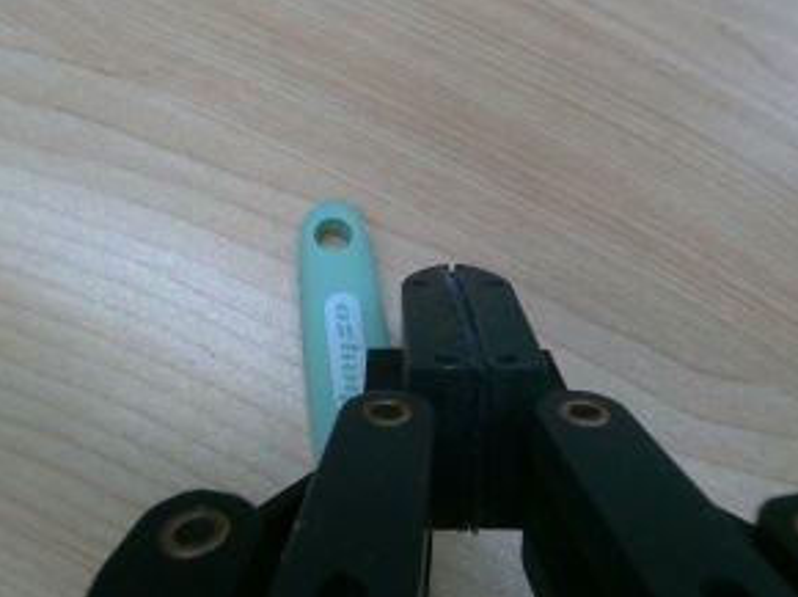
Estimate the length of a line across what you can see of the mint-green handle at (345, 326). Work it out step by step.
Actual size ≈ 1.7 cm
Edge pixels: (301, 330), (383, 324)
Size in the image = √((383 − 301)² + (330 − 324)²) = 82 px
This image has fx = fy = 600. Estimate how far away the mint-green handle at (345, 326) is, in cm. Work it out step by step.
Depth = focal length × actual size ÷ size in the image = 600 × 1.7 ÷ 82 = 12.4 cm
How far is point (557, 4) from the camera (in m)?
0.166
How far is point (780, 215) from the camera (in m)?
0.147
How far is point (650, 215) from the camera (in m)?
0.144
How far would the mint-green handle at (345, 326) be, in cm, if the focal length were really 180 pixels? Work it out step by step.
Depth = focal length × actual size ÷ size in the image = 180 × 1.7 ÷ 82 = 3.7 cm
